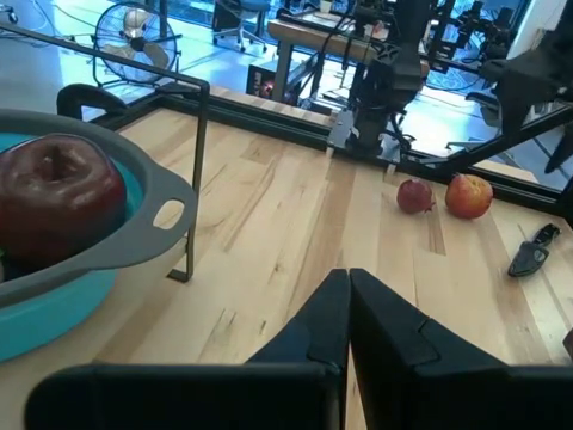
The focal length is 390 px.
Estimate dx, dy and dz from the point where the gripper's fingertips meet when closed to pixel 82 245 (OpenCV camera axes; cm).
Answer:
(-13.6, -0.3, 12.4)

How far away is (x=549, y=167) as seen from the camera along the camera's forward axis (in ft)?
1.429

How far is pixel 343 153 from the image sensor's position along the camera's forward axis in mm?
648

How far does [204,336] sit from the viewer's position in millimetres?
315

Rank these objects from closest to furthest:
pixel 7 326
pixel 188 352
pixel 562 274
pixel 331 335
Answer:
pixel 331 335 → pixel 7 326 → pixel 188 352 → pixel 562 274

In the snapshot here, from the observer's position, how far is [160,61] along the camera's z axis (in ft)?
10.105

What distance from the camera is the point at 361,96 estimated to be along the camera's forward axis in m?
0.614

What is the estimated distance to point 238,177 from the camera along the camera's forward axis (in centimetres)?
53.8

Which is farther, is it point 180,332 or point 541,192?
point 541,192

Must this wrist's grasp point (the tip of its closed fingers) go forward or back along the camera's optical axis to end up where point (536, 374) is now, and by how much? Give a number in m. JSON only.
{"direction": "back", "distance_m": 0.076}

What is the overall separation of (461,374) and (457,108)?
4.001 meters

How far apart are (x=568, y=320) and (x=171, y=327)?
41.4 cm

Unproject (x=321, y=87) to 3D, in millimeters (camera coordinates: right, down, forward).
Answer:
(276, -977, 2970)

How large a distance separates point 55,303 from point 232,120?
0.515 meters

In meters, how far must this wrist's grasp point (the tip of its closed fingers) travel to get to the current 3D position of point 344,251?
0.333

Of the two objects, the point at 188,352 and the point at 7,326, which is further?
the point at 188,352

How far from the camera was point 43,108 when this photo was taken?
8.318 feet

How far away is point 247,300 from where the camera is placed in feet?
1.161

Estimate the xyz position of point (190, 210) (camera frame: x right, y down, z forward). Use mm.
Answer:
(-56, -2, 234)

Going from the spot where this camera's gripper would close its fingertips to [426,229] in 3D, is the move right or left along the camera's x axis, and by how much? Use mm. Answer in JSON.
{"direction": "right", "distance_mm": 170}

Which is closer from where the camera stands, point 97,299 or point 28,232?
point 28,232

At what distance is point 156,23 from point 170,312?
3.632 meters

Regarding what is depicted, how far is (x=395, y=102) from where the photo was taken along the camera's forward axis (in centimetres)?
59.0

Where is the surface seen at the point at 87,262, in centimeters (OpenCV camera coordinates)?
(-9.0, 2.1, 18.2)

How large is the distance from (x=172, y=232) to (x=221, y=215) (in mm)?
246

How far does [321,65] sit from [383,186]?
7.708 ft

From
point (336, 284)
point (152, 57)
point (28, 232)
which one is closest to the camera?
point (336, 284)
